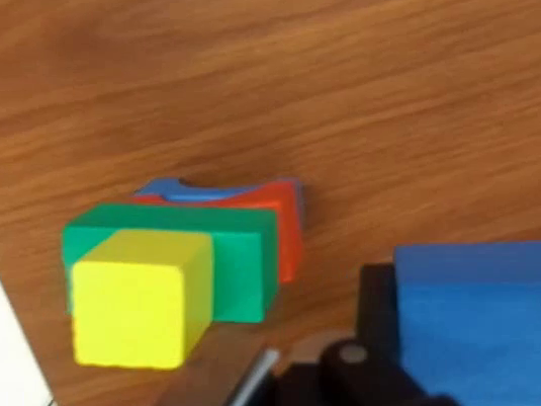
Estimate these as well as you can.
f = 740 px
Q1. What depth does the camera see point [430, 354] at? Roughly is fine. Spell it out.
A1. One hundred forty-five millimetres.

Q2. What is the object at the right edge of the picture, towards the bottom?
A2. a blue block-like object

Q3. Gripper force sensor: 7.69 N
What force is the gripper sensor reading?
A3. 7.69 N

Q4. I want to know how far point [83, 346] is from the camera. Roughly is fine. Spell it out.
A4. Two hundred twenty millimetres.

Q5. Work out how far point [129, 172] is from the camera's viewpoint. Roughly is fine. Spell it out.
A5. Three hundred thirty-three millimetres.

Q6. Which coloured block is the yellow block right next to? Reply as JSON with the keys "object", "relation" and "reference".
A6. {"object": "yellow block", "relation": "next to", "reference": "green block"}

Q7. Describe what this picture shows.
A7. Several brightly coloured blocks sit close together on a wood-grain surface, with a blue block-like object and dark gripper parts at the lower right.

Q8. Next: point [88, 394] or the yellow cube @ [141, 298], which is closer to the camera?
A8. The yellow cube @ [141, 298].

